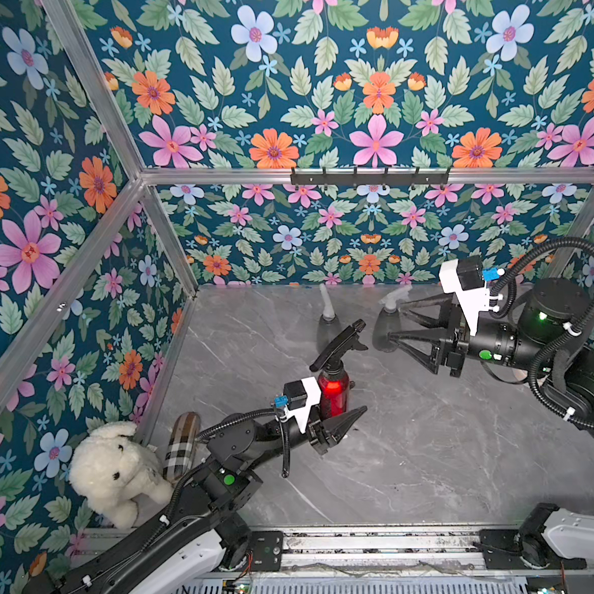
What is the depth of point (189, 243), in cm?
114.0
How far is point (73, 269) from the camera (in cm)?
72.3
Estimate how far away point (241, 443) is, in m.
0.506
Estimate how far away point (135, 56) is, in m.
0.760
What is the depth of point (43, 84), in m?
0.681
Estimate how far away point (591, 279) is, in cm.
104.7
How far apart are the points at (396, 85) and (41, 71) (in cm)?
67.7
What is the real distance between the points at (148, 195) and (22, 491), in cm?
71.1
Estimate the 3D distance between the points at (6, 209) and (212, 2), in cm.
51.9
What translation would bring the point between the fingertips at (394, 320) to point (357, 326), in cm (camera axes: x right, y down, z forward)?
-5.2, 0.8, -2.2
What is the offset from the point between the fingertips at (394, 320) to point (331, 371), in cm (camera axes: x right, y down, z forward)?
-8.6, 7.0, -1.0
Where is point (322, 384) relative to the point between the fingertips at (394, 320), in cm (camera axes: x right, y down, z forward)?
-10.2, 9.2, 1.7
